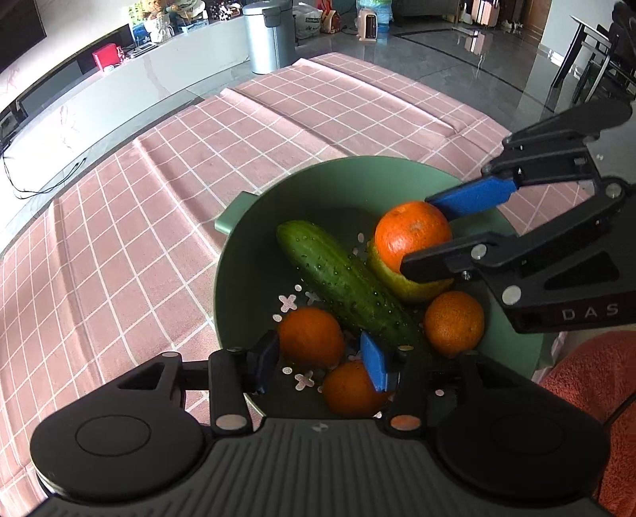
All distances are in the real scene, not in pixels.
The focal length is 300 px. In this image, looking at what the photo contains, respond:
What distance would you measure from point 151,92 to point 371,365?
1691 millimetres

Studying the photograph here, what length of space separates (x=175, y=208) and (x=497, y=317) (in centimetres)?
32.1

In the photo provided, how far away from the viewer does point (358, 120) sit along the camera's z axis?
36.8 cm

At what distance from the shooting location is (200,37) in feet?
3.777

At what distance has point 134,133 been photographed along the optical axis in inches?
44.00

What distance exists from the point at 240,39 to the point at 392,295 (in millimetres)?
1818

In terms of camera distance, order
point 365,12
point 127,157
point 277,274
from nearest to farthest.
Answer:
point 277,274
point 127,157
point 365,12

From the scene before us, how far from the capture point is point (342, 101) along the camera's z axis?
39.7 centimetres

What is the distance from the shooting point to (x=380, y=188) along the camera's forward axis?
8.71 inches

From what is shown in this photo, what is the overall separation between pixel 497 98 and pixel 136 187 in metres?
1.795

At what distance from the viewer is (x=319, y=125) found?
0.362 m

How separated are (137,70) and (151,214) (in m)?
1.387

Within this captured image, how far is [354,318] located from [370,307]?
1.2 cm

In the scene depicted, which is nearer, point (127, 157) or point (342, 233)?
point (342, 233)

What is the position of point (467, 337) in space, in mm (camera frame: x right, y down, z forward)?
(100, 49, 178)

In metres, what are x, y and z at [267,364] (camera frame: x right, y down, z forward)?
(-0.021, 0.040, 0.114)

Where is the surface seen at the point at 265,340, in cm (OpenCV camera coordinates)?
(-2.4, 3.4, 13.0)

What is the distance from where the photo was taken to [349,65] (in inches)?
18.75

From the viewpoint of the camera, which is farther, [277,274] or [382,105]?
[382,105]

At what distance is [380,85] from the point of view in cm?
42.9

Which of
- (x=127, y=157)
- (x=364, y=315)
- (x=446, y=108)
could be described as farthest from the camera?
(x=446, y=108)

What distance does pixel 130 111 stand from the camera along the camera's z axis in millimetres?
1159

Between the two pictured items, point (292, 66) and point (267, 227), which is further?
point (292, 66)
